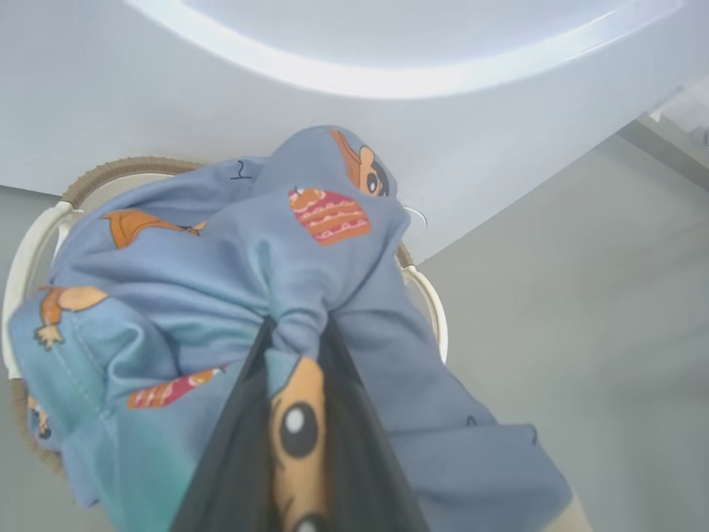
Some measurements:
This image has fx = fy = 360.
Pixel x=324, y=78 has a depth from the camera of 241 millimeters.
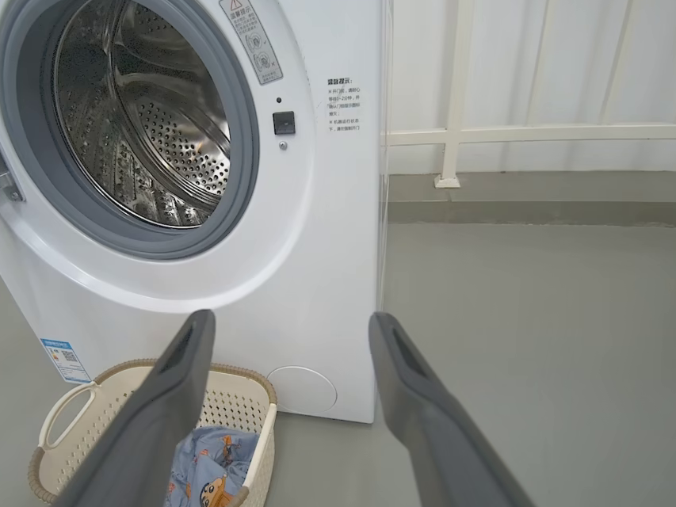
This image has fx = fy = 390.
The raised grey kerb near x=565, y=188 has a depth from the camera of 1162 millimeters.
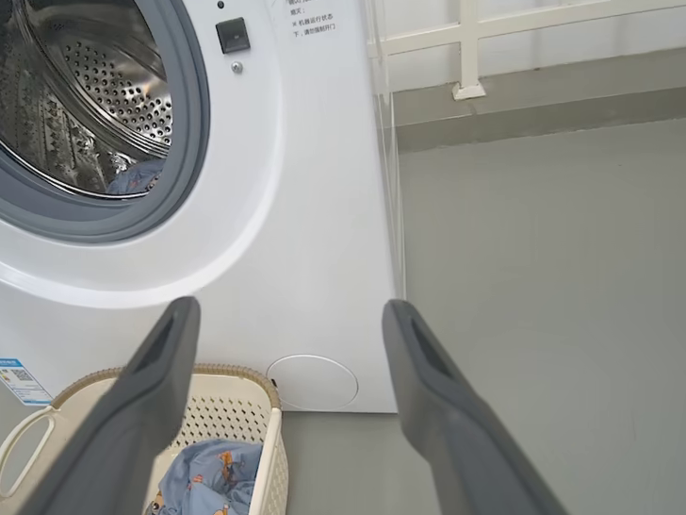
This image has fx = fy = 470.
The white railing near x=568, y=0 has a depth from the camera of 1010 millimeters.
